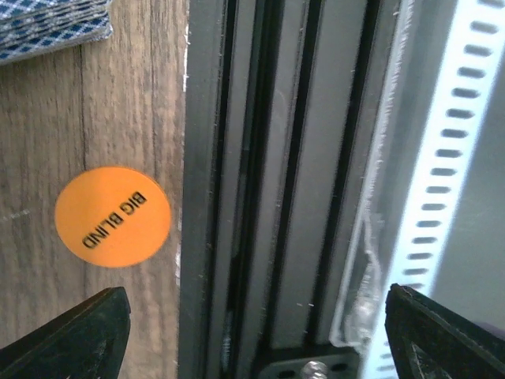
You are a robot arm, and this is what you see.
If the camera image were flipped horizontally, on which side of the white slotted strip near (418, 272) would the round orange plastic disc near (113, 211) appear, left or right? Right
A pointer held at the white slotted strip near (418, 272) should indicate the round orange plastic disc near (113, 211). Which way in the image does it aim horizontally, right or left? Left
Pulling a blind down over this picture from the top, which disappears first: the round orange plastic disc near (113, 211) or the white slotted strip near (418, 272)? The round orange plastic disc
